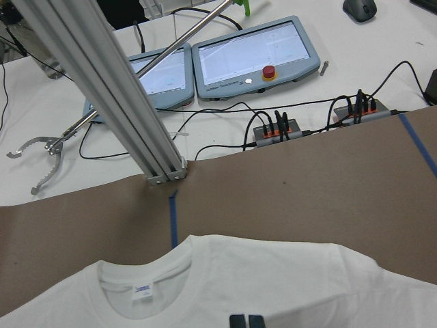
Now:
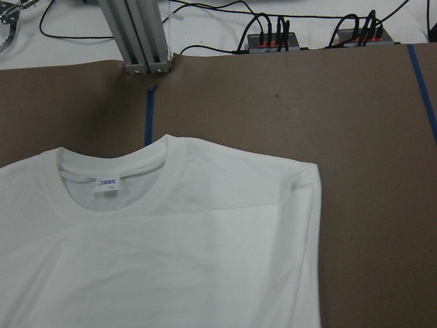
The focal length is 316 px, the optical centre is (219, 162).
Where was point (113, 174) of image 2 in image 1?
[146, 280]
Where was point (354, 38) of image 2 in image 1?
[350, 114]
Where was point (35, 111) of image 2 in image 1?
[78, 230]
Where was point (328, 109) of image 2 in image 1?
[336, 188]
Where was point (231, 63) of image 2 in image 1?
[238, 160]
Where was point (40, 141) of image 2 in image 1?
[83, 257]
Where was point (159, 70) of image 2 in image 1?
[176, 177]
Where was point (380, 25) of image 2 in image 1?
[372, 99]
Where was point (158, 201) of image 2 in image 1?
[189, 302]
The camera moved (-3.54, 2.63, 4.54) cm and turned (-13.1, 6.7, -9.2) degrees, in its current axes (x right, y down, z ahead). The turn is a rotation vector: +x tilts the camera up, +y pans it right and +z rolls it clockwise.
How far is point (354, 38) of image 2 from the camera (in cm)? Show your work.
In image 1: (350, 114)
Lens distortion: small
Without the rotation = (350, 114) rotated by (13.1, -6.7, 9.2) degrees = (326, 60)
Parallax in x = 326 - 354 = -28 px
Pixels from centre = 326 - 219 = 107 px
Depth = (focal length * move right - pixels from centre * move ahead) / parallax = (316 * (-3.54) - 107 * 4.54) / (-28) = (-1118.64 - 485.78) / (-28) = -1604.42 / (-28) = 57.3 cm
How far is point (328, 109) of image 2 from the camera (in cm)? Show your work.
In image 1: (336, 188)
Lens distortion: small
Without the rotation = (336, 188) rotated by (13.1, -6.7, 9.2) degrees = (296, 131)
Parallax in x = 296 - 328 = -32 px
Pixels from centre = 296 - 219 = 77 px
Depth = (focal length * move right - pixels from centre * move ahead) / parallax = (316 * (-3.54) - 77 * 4.54) / (-32) = (-1118.64 - 349.58) / (-32) = -1468.22 / (-32) = 45.9 cm
